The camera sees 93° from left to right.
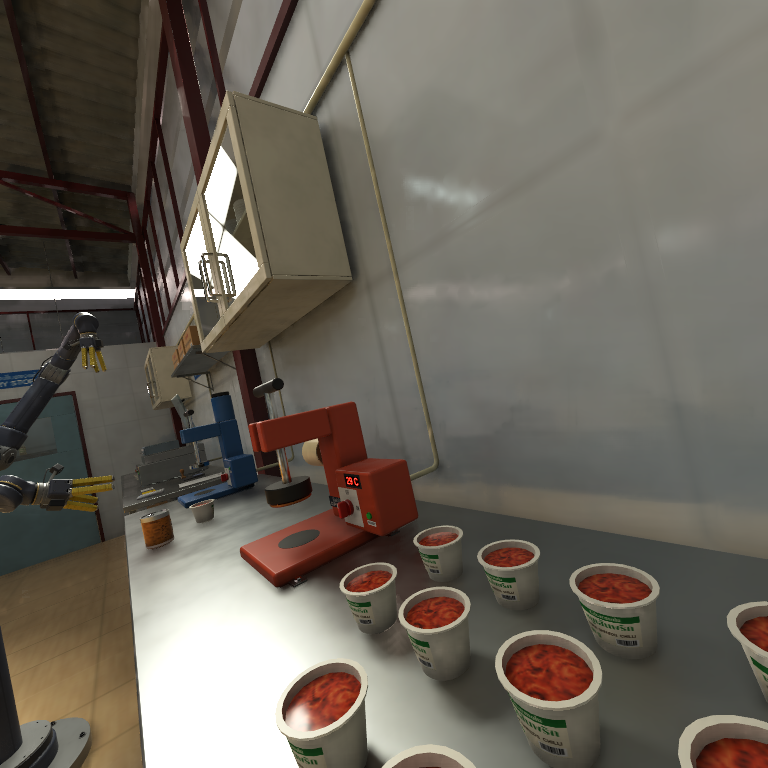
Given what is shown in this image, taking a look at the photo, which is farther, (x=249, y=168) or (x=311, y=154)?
(x=311, y=154)

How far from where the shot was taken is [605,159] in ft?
2.225

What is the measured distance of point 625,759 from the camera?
29.4 centimetres

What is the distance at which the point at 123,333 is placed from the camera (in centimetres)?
825.9

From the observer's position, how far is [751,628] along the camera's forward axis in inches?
12.76

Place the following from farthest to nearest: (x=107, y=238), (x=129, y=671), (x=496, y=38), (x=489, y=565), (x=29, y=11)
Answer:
(x=107, y=238), (x=29, y=11), (x=129, y=671), (x=496, y=38), (x=489, y=565)

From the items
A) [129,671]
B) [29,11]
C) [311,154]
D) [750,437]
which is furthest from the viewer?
[29,11]

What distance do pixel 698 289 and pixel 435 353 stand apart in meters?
0.620

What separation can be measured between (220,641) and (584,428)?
0.787 m

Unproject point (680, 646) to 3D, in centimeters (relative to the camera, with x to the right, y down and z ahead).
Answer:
(31.4, 27.8, 38.7)

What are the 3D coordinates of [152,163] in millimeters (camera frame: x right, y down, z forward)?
(-2587, -2464, 4078)

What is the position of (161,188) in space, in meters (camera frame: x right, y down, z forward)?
(-2.612, -2.295, 4.284)

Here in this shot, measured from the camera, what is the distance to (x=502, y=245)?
2.855 feet

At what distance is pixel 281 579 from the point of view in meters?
0.713

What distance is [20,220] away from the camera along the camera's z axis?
19.588ft

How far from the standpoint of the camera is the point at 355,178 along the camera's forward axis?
126.9 cm

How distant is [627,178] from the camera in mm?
656

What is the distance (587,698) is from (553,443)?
2.039 ft

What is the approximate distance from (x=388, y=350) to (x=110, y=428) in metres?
5.593

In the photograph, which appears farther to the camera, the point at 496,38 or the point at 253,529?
the point at 253,529

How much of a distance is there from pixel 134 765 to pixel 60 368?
5.668 ft

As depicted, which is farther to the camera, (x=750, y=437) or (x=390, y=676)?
(x=750, y=437)

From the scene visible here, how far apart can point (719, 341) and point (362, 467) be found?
2.291 ft
